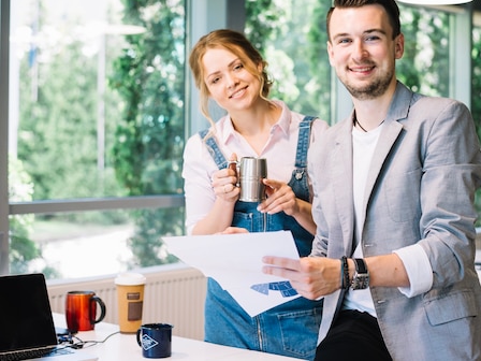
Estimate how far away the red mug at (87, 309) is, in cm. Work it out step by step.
Edges: (85, 290), (85, 331)
Physical span ≈ 14.5 cm
Apparent span = 331 - 290 = 41 px
Focal length ≈ 890 px
Depth = focal length · physical span / apparent span = 890 · 14.5 / 41 = 314.8 cm
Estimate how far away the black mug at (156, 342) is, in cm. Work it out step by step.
Edges: (136, 339), (172, 339)
Physical span ≈ 11.0 cm
Apparent span = 172 - 136 = 36 px
Depth = focal length · physical span / apparent span = 890 · 11.0 / 36 = 271.9 cm
